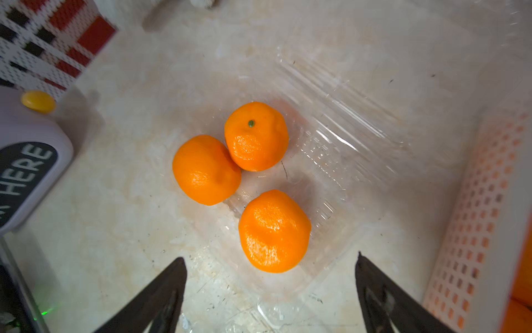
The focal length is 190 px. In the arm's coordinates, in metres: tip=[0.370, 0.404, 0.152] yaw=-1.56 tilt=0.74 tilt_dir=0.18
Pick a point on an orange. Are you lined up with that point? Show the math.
Orange: at (274, 226)
Where the gripper would land if it went straight down: (282, 247)
Gap right in the picture ~ -0.008 m
Gap up in the picture ~ 0.018 m
Picture right, in the arm's axes = (cos(yaw), sin(yaw)) = (cos(-1.56), sin(-1.56)) = (0.011, -1.000)
Picture up, in the arm's axes = (-sin(yaw), cos(yaw)) = (1.000, 0.011)
Move = gap right * picture right + gap up * picture up = -0.008 * (0.011, -1.000) + 0.018 * (1.000, 0.011) = (0.018, 0.008) m
Goal = tip + move = (0.370, 0.404) + (0.018, 0.008) = (0.388, 0.412) m
Length of the move = sqrt(0.018**2 + 0.008**2) = 0.01970 m
Lined up (within 0.02 m)? 0.01970 < 0.02, so yes
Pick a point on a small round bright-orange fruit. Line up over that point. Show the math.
Small round bright-orange fruit: at (207, 176)
Where the gripper would land if it went straight down: (282, 247)
Gap right in the picture ~ -0.077 m
Gap up in the picture ~ 0.064 m
Picture right, in the arm's axes = (cos(yaw), sin(yaw)) = (cos(-1.56), sin(-1.56)) = (0.011, -1.000)
Picture up, in the arm's axes = (-sin(yaw), cos(yaw)) = (1.000, 0.011)
Move = gap right * picture right + gap up * picture up = -0.077 * (0.011, -1.000) + 0.064 * (1.000, 0.011) = (0.063, 0.078) m
Goal = tip + move = (0.370, 0.404) + (0.063, 0.078) = (0.433, 0.482) m
Length of the move = sqrt(0.063**2 + 0.078**2) = 0.100 m
Lined up to begin with (within 0.02 m)? 0.100 >= 0.02, so no
